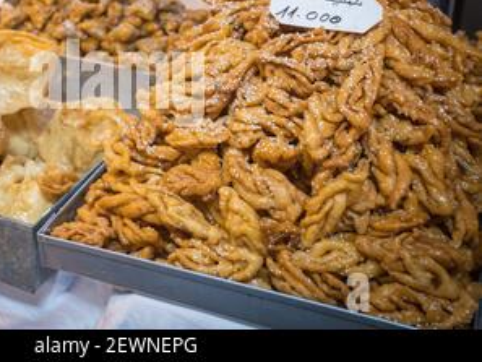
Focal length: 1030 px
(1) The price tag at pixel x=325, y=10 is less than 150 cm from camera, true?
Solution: Yep
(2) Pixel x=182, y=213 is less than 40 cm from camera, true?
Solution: Nope
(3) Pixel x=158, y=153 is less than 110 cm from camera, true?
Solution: Yep
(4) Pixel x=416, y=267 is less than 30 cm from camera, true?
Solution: Nope
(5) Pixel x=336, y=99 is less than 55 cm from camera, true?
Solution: Nope
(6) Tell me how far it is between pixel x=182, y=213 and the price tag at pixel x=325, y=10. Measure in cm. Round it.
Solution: Roughly 20 cm
